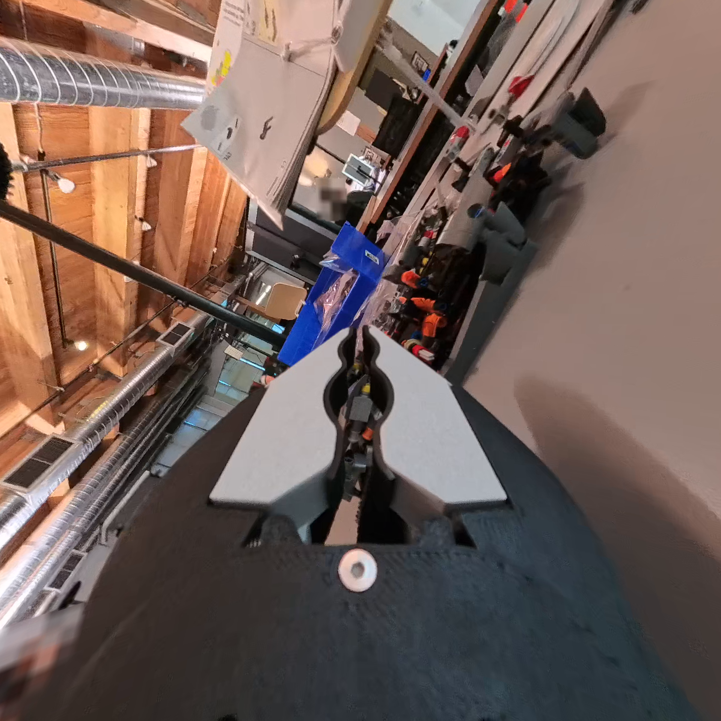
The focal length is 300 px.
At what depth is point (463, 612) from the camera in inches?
1.76

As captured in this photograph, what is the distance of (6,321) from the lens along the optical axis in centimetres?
292.3

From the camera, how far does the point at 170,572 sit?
52 mm

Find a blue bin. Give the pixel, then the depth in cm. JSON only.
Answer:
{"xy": [331, 296], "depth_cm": 61.8}

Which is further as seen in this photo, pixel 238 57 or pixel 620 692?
pixel 238 57

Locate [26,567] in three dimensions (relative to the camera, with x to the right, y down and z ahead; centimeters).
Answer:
(-497.5, 309.0, 450.5)

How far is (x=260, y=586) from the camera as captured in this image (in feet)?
0.155

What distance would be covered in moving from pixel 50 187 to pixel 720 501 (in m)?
4.416

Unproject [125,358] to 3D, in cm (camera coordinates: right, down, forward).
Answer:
(-378.7, -2.7, 488.4)

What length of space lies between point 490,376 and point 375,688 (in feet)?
0.459

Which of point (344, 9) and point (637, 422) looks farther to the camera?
point (344, 9)

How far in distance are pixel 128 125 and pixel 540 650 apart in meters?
4.294

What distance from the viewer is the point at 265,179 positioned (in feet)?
1.168

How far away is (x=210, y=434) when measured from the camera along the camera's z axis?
0.258ft

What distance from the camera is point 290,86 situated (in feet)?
1.066

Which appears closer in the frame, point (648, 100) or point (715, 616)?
point (715, 616)

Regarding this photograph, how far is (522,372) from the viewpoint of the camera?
138 millimetres

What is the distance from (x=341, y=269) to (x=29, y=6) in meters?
3.501

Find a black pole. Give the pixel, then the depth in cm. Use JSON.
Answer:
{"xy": [136, 269], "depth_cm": 92.9}
